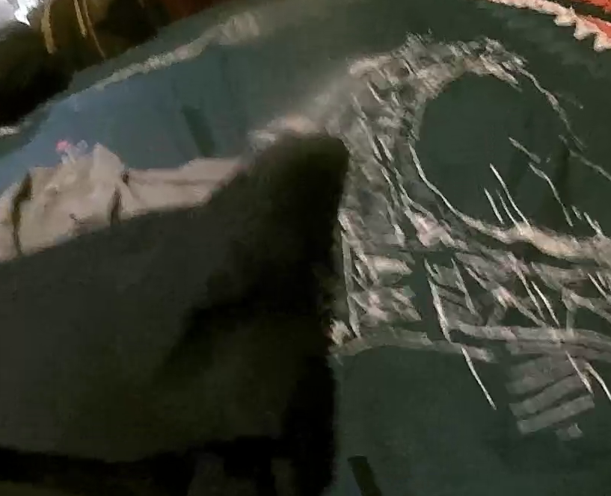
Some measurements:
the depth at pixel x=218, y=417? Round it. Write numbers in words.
fourteen centimetres
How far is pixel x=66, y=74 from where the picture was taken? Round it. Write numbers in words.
eighty-four centimetres
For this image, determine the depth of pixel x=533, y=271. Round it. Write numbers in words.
seventeen centimetres
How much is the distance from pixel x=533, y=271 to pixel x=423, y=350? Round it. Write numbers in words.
six centimetres
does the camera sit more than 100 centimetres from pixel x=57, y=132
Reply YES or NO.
NO
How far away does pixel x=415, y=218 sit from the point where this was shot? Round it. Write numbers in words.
twenty-two centimetres
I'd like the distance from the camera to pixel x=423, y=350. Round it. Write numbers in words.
sixteen centimetres
